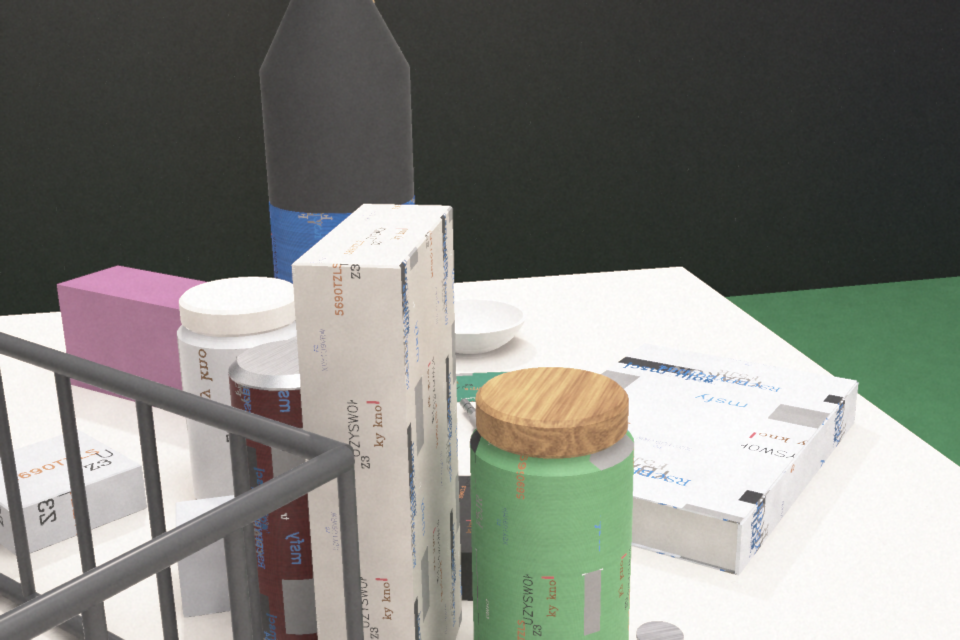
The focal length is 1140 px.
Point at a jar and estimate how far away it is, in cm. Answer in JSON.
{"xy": [551, 507], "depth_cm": 41.5}
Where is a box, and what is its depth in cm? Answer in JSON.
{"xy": [52, 491], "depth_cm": 60.5}
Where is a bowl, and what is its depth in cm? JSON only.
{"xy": [485, 320], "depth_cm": 92.1}
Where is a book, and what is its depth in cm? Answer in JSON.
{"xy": [723, 448], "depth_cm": 63.9}
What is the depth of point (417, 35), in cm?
307.6
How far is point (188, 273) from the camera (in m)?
3.132
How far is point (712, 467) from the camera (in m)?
0.616
